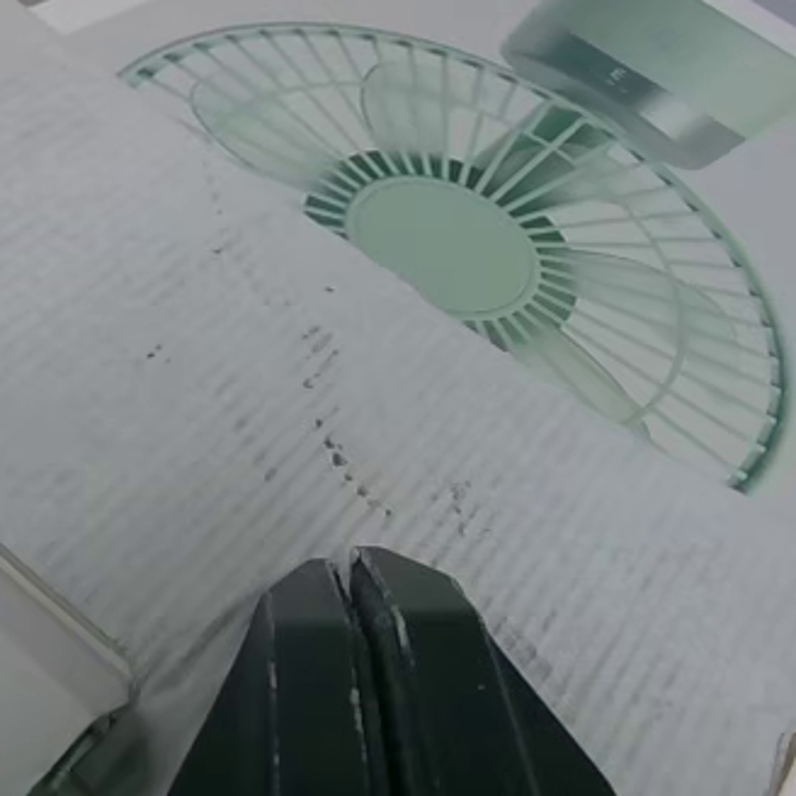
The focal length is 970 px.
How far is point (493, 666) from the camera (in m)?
0.078
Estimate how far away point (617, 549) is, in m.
0.117
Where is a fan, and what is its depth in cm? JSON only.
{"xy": [467, 178], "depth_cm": 15.6}
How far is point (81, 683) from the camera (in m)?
0.091
